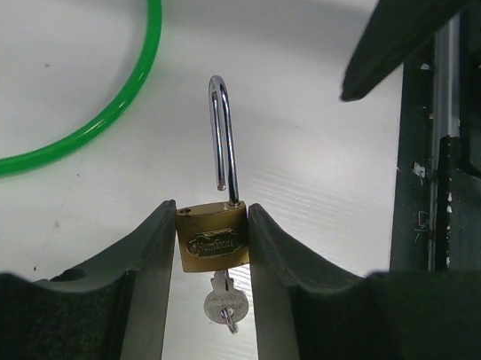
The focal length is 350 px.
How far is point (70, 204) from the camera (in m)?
0.24
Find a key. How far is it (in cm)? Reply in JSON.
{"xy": [226, 305], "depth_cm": 15.0}
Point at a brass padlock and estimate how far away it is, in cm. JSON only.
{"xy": [212, 230], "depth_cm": 13.8}
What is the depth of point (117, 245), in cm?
9.6
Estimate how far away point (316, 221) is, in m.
0.26
